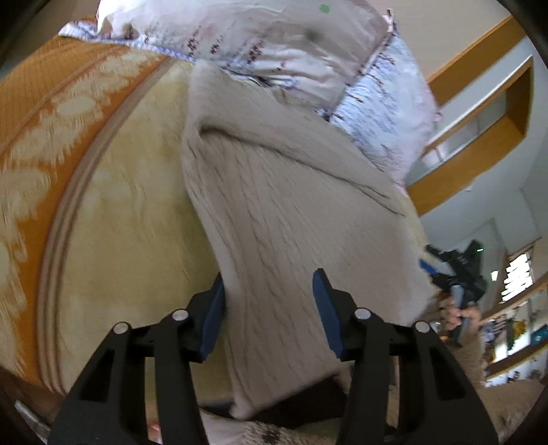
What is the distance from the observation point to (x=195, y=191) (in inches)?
5.09

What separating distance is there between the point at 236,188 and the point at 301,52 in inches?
12.41

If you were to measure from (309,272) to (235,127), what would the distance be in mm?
152

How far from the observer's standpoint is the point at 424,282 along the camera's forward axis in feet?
1.233

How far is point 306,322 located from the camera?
13.7 cm

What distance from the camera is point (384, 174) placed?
20.80 inches

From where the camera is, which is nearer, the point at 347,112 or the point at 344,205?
the point at 344,205

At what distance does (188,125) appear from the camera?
0.500 ft

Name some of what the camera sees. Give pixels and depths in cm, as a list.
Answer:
- yellow bedspread [129, 219]: 10.3 cm

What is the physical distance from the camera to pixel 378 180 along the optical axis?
0.440 metres

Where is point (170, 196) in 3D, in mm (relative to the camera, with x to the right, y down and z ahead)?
(-67, -18, 126)

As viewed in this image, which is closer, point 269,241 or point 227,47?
point 269,241

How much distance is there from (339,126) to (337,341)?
0.457 m

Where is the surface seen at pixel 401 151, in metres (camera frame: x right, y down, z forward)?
(0.365, -0.207, 0.490)

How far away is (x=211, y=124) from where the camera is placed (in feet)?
0.560

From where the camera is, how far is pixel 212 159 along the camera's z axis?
0.523ft

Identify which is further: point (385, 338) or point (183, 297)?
point (183, 297)

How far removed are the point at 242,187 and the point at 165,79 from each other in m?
0.185
